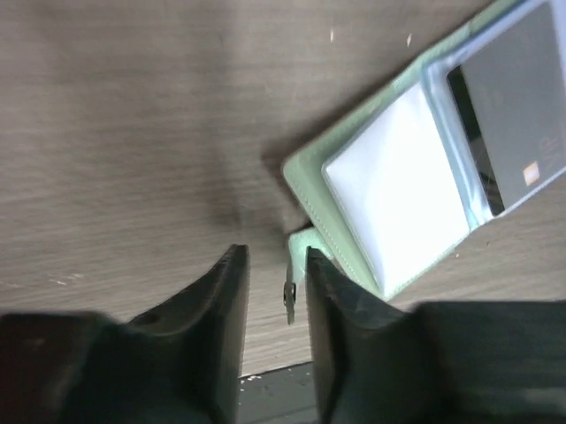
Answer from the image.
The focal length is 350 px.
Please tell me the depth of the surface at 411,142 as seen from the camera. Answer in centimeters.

15.7 cm.

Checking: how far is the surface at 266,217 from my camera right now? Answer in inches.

6.3 in.

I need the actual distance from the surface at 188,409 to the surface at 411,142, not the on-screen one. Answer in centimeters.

13.9 cm.

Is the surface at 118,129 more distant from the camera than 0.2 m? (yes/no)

No.

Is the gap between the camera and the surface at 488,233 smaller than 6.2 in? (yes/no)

No.

